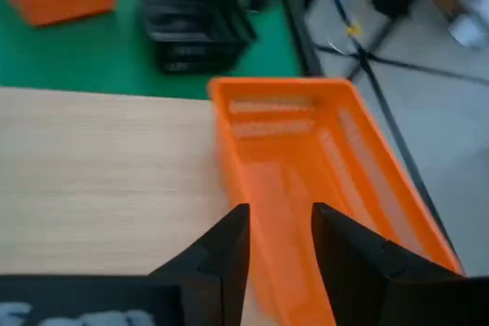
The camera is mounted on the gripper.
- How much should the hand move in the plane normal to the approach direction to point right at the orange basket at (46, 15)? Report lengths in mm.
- 215 millimeters to the left; 93 millimeters up.
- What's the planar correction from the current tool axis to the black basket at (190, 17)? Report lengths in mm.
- 89 millimeters to the left; 99 millimeters up.
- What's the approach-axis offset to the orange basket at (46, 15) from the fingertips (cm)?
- 23 centimeters.
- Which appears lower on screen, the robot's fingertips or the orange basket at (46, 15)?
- The robot's fingertips.
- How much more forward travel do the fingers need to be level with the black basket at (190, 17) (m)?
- 0.32 meters.
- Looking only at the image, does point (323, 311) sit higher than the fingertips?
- No.
